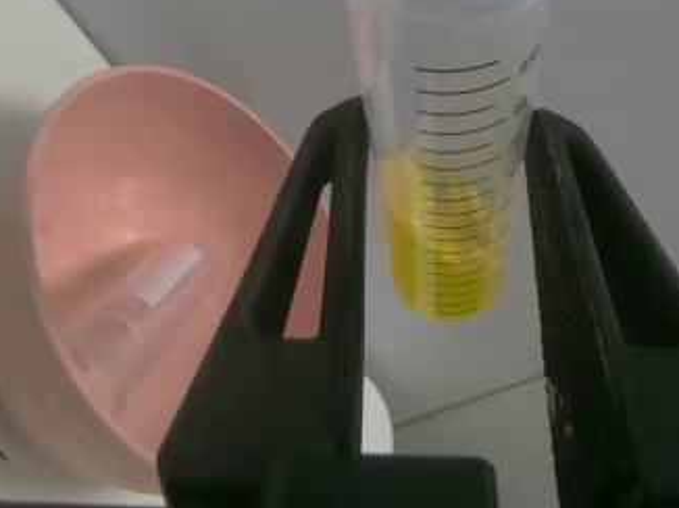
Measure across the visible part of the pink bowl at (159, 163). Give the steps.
Actual span: about 13.3 cm
Opposite edges: (39, 442), (188, 76)
Span in pixels = sqrt((188 - 39)^2 + (442 - 76)^2) = 395 px
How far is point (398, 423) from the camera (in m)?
0.421
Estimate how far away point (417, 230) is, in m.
0.138
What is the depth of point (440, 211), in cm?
13.2
